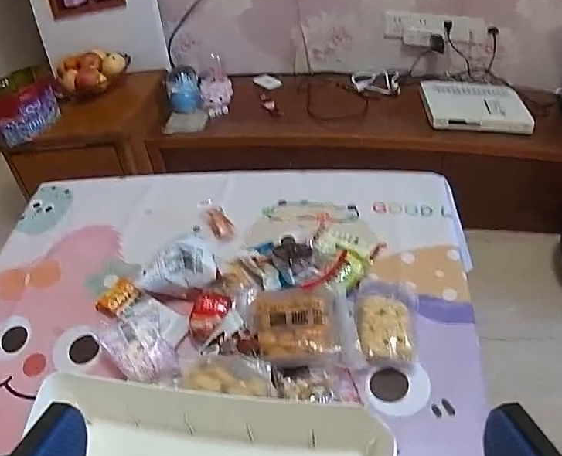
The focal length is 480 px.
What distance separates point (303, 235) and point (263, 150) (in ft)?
2.592

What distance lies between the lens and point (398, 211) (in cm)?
62.3

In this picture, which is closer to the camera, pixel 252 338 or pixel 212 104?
pixel 252 338

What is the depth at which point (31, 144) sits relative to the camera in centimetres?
124.9

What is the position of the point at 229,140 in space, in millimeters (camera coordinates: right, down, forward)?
(-147, -254, 1346)

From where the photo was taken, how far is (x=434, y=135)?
4.197 ft

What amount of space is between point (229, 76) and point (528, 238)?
1.184 metres

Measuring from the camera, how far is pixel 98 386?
38.6cm

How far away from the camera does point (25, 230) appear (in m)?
0.668

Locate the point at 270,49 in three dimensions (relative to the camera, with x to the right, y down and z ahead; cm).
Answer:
(-3.5, -61.4, 154.7)

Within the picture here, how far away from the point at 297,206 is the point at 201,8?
112.3cm

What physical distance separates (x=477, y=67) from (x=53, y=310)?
148.4cm

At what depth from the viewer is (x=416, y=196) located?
640 millimetres

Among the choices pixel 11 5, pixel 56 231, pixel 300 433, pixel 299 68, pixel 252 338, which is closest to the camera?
pixel 300 433

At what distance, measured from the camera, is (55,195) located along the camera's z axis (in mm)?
724

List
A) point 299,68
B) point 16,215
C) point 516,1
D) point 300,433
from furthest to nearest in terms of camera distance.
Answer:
point 16,215 > point 299,68 > point 516,1 > point 300,433

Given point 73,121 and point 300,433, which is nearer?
point 300,433

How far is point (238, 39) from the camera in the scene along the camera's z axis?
1.531 m

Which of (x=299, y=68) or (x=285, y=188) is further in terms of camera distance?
(x=299, y=68)

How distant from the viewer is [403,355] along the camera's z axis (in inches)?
17.22

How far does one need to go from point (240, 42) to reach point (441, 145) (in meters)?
0.763

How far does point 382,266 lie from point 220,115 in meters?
1.008

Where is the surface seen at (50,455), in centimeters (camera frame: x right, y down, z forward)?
(-5.1, 4.9, 8.6)
